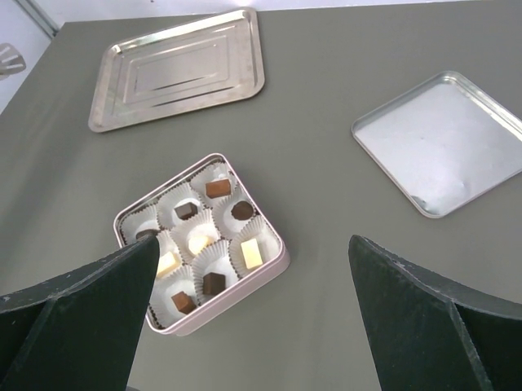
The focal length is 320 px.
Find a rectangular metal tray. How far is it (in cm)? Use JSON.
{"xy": [200, 64], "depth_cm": 62.8}
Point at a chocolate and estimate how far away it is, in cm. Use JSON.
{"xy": [214, 285], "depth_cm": 39.9}
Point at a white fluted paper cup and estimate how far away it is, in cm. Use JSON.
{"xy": [213, 260], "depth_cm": 42.2}
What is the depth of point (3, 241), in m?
0.539
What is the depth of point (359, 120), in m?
0.481
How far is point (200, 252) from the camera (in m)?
0.412
